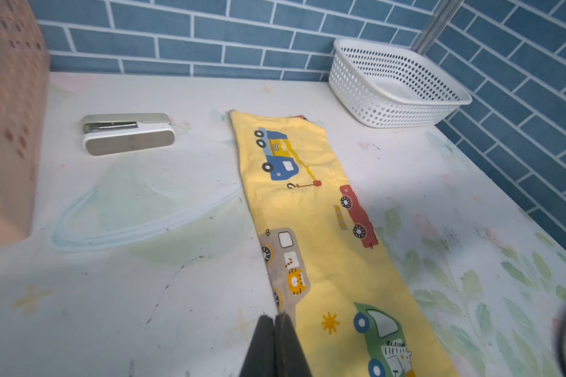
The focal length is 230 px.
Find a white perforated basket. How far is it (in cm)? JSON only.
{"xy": [388, 96], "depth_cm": 44.1}
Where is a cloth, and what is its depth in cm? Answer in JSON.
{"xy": [363, 329], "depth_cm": 25.3}
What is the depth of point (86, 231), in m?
0.239
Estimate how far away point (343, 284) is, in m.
0.278
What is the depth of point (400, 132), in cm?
55.0
